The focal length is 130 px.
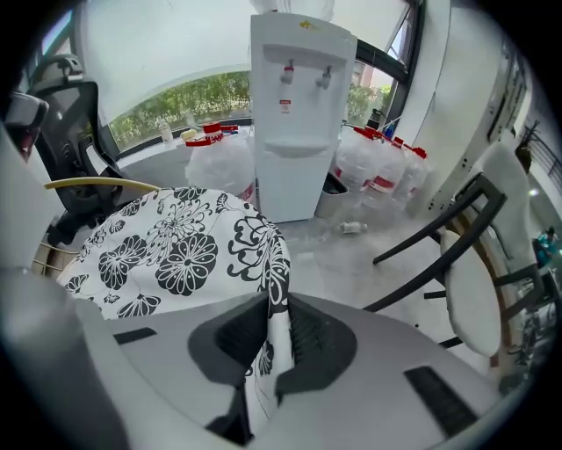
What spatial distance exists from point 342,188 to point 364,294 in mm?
583

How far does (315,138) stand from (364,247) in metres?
0.635

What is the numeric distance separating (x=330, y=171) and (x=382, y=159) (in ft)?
1.070

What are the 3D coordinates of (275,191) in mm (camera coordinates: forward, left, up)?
(565, 19, 158)

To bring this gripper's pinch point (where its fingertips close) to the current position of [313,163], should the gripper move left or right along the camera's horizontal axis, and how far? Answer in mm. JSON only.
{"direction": "right", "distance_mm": 138}

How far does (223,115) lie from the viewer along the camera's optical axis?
0.785 metres

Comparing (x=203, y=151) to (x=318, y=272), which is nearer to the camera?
(x=203, y=151)

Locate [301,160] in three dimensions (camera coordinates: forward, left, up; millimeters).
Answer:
(465, -83, 253)

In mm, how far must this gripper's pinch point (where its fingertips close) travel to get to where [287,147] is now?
435

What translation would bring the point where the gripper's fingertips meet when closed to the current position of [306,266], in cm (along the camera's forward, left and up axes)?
(51.2, -13.9, -13.6)

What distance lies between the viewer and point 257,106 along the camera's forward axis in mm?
307

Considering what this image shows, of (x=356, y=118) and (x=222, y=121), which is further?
(x=356, y=118)

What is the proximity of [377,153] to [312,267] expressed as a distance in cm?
71.8

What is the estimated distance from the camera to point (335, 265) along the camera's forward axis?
625mm

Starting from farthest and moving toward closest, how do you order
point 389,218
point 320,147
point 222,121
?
point 389,218
point 222,121
point 320,147

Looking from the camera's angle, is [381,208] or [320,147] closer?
[320,147]

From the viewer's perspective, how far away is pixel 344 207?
0.866 metres

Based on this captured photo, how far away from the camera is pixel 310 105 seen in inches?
12.84

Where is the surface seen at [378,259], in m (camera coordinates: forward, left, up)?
(0.597, -0.524, -0.170)

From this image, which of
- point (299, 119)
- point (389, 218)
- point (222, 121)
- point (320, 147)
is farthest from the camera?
point (389, 218)

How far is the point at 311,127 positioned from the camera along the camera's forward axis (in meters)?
0.383

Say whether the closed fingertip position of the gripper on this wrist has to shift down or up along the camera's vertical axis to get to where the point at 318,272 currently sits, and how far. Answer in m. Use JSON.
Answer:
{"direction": "down", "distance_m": 0.160}

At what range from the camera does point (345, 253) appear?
0.667 m

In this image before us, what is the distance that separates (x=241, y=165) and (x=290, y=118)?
0.813 feet

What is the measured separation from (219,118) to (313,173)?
0.893 metres

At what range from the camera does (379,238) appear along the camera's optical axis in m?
0.738

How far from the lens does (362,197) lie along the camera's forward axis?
825 mm
